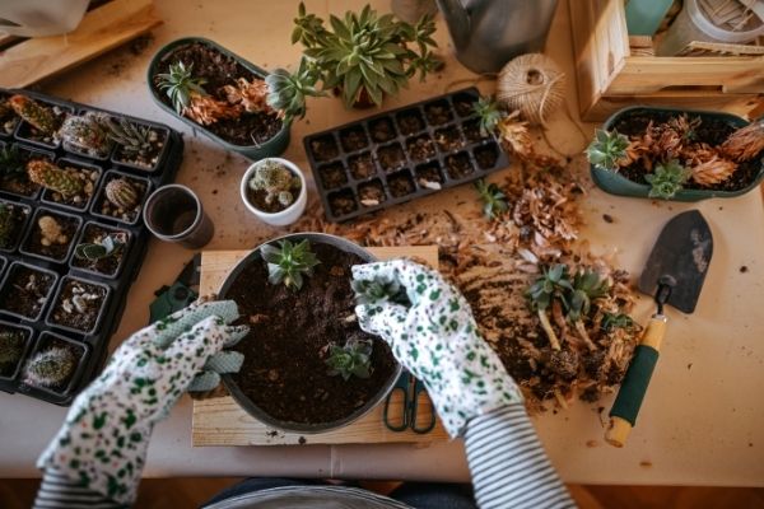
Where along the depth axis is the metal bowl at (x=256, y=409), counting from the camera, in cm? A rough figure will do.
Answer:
About 82 centimeters.
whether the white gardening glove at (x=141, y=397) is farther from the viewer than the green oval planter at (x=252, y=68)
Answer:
nope
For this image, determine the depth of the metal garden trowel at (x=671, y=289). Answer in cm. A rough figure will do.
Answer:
Its depth is about 98 centimeters.
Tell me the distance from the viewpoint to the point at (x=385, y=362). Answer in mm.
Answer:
Looks like 861 millimeters.
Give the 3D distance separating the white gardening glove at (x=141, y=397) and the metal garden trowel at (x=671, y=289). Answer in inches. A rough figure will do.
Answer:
26 inches
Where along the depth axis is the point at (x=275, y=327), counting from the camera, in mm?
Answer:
About 879 millimeters.
